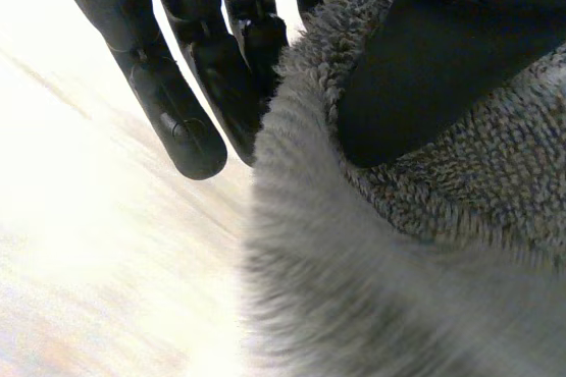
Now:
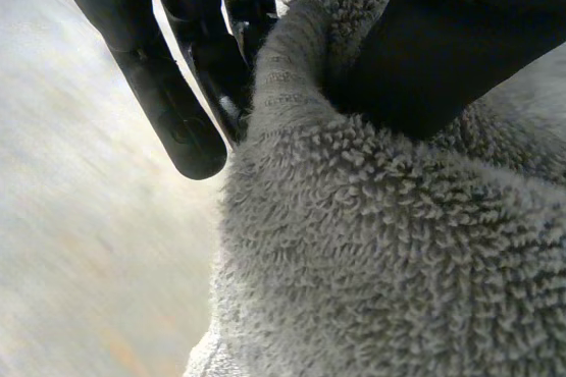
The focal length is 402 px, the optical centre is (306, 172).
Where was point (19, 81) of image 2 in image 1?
out of view
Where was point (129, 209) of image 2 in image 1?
out of view
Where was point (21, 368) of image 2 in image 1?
out of view
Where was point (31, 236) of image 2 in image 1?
out of view
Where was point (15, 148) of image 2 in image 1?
out of view
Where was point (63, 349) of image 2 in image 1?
out of view
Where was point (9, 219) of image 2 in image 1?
out of view
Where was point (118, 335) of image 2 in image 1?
out of view
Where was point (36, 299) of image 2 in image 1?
out of view
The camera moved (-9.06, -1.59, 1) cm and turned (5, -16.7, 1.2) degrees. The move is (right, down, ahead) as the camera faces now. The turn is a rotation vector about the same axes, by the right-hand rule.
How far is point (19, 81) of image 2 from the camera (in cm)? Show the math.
Same point in image 1: out of view, so can't triangulate
Depth by eye ≈ 75.3 cm
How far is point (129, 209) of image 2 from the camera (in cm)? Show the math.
Same point in image 1: out of view, so can't triangulate
Depth by eye ≈ 62.5 cm
